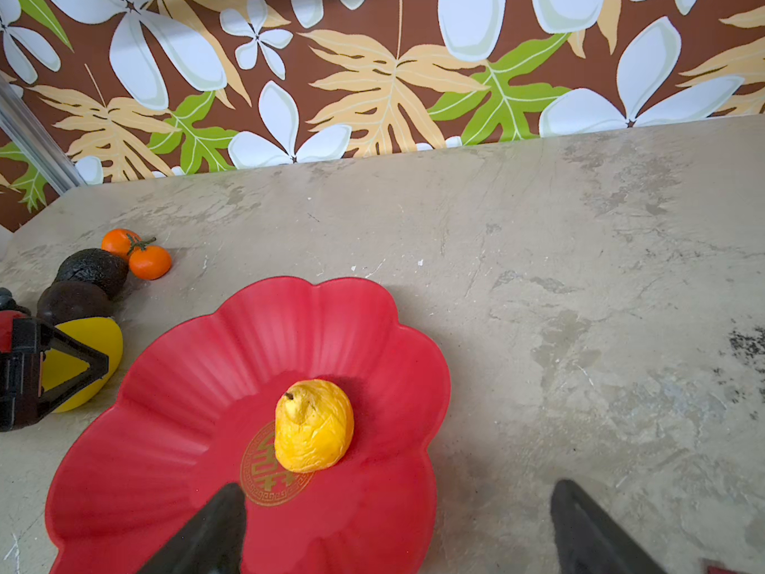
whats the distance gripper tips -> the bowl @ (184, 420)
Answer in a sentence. The separation between the fingertips and the bowl @ (184, 420) measures 258 millimeters.
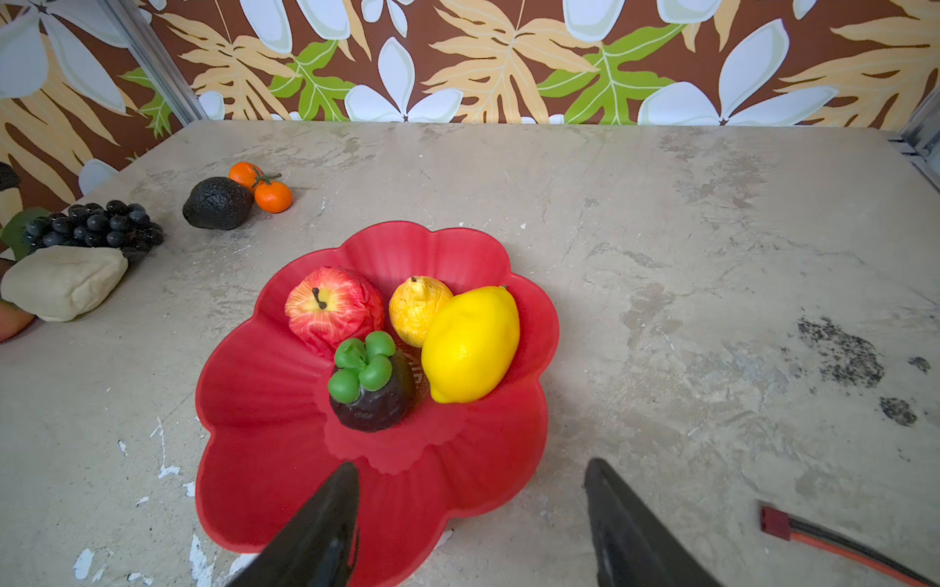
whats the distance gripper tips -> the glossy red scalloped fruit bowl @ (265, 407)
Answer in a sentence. The separation between the fingertips and the glossy red scalloped fruit bowl @ (265, 407) measures 218 millimeters.
